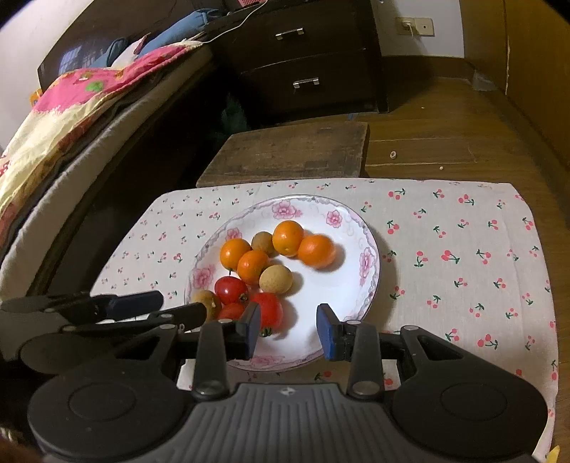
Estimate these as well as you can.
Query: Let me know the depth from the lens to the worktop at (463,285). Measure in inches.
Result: roughly 7.7 in
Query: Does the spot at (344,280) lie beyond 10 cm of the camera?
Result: yes
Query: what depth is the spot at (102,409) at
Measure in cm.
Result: roughly 3.9 cm
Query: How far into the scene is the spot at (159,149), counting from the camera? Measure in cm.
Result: roughly 56.9 cm
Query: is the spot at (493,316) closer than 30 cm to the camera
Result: yes
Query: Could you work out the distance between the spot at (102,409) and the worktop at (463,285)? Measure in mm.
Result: roughly 251 mm
